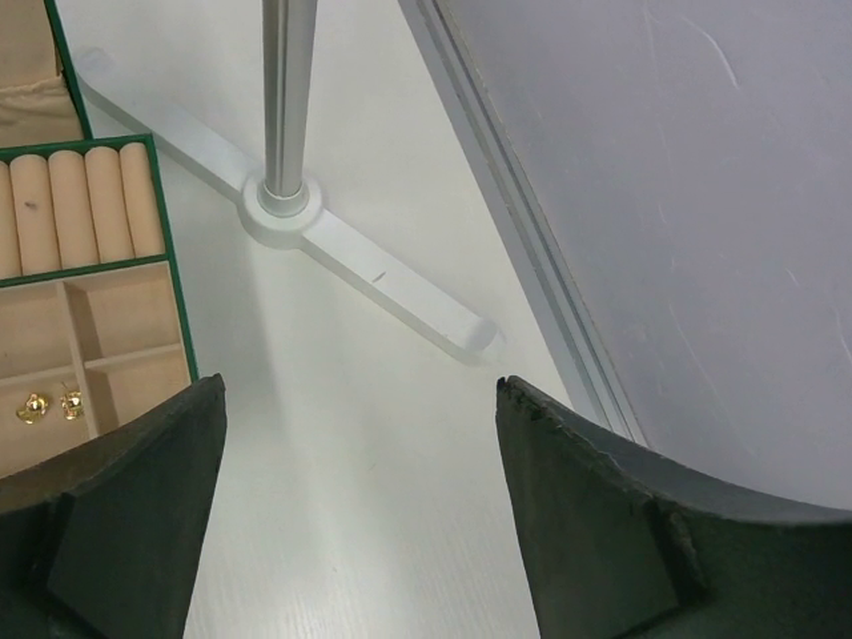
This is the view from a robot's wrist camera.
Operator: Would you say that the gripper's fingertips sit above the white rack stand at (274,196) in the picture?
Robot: nope
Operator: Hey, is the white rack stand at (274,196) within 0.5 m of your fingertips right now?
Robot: yep
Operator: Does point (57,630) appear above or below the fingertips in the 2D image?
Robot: below
